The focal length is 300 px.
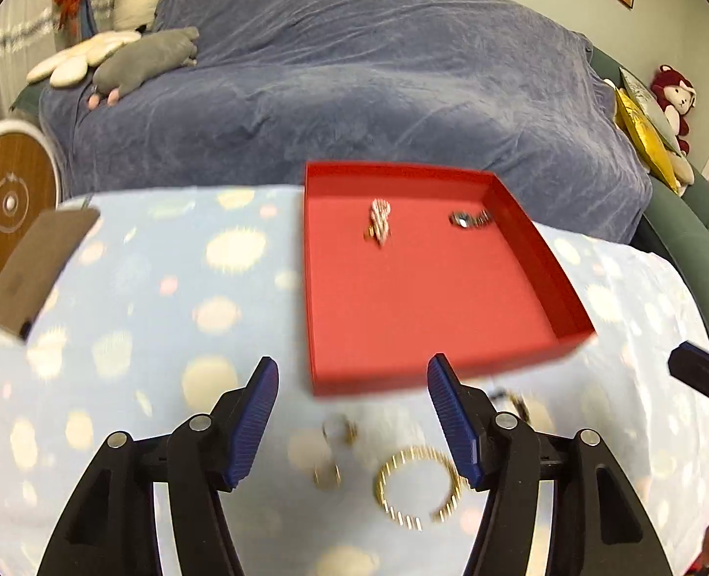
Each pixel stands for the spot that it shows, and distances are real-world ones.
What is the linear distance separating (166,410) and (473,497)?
232mm

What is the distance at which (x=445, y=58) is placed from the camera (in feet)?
2.67

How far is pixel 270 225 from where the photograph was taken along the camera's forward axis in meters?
0.31

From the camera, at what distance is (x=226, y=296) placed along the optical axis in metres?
0.25

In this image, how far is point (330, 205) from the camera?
34.1 centimetres

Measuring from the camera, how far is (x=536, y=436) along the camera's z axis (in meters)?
0.06

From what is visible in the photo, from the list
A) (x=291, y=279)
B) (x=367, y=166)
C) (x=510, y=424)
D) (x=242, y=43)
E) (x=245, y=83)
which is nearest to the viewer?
(x=510, y=424)

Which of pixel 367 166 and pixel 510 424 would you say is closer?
pixel 510 424

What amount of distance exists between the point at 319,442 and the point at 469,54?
1.23m

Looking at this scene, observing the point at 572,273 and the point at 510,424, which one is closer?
the point at 510,424

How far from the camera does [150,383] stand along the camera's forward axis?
19.2 centimetres

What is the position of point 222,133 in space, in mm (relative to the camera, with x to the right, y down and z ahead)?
(-339, -396, 658)

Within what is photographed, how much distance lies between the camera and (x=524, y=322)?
264mm

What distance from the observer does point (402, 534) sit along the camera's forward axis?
0.493 feet

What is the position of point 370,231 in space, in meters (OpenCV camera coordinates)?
(0.017, -0.058, 0.310)

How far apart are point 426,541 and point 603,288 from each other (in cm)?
37.8

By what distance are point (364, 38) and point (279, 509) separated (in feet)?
3.87

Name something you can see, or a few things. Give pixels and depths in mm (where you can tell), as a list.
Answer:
- pearl bracelet (380, 219)
- silver watch (470, 219): 344 mm
- gold bangle (418, 487)
- red tray (539, 290): 281 mm
- blue-grey blanket (352, 95): 643 mm
- round wooden disc (6, 202)
